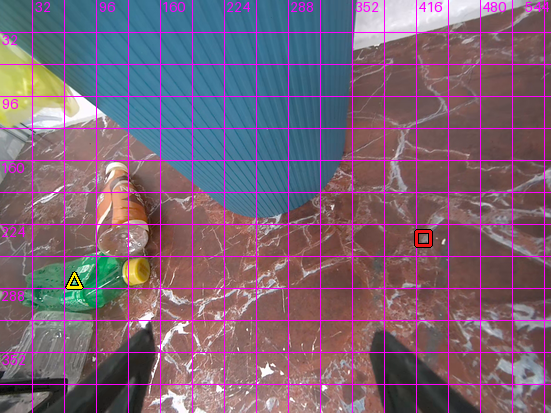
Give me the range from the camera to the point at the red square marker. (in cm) 22.7 cm
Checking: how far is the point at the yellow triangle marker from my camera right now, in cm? 26.8 cm
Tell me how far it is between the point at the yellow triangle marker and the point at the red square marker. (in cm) 39.1 cm
